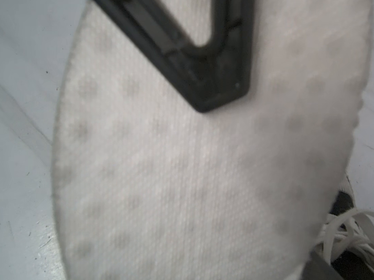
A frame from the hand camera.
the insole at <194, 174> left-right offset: left: 0.5 centimetres
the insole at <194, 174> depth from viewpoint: 5.9 centimetres
